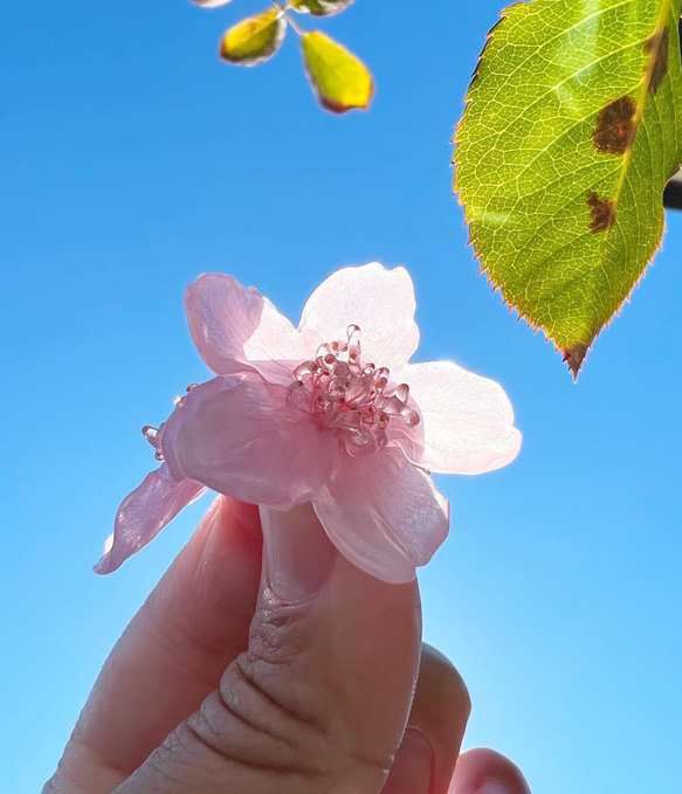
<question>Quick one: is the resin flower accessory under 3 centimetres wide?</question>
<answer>No</answer>
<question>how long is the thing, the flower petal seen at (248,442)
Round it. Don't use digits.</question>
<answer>Two centimetres</answer>
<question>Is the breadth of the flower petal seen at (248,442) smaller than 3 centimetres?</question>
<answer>Yes</answer>
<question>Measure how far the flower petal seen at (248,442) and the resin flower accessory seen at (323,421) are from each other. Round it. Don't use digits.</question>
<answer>One centimetre</answer>
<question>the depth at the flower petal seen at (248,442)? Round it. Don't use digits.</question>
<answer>Thirteen centimetres</answer>
